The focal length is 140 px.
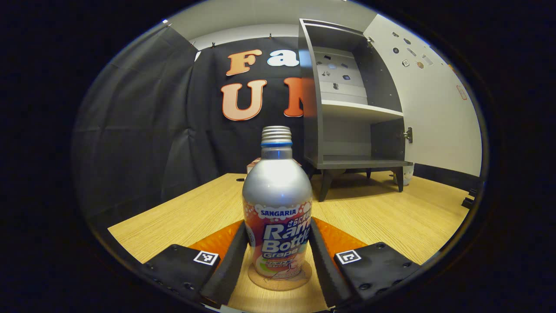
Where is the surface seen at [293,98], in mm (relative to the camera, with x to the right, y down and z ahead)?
(98, -397, 754)

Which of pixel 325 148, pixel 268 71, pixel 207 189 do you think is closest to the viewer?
pixel 207 189

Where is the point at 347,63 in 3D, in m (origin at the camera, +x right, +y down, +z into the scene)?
(0.432, -0.655, 0.577)

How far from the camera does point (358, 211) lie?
0.315 meters

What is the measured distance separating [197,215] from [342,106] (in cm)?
55.1

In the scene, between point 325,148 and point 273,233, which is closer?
point 273,233

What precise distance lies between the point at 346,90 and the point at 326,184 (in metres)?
0.582

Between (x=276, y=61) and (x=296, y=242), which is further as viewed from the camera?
(x=276, y=61)

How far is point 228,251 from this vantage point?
0.252 ft

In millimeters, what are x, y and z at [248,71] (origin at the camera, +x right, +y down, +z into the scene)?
(-196, -671, 765)

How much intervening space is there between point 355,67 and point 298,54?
42.1cm

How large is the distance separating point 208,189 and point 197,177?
1.256 ft

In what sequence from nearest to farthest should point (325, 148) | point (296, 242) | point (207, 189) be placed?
1. point (296, 242)
2. point (207, 189)
3. point (325, 148)

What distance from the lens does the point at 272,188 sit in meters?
0.097

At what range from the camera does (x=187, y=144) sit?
2.533 feet

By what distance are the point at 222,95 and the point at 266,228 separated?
0.962 meters

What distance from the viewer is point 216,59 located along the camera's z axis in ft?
2.515

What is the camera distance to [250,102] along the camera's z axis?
2.600ft

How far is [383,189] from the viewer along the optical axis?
0.442 meters

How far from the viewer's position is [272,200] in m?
0.093

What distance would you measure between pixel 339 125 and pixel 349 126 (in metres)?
0.056

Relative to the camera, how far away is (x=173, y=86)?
615 millimetres
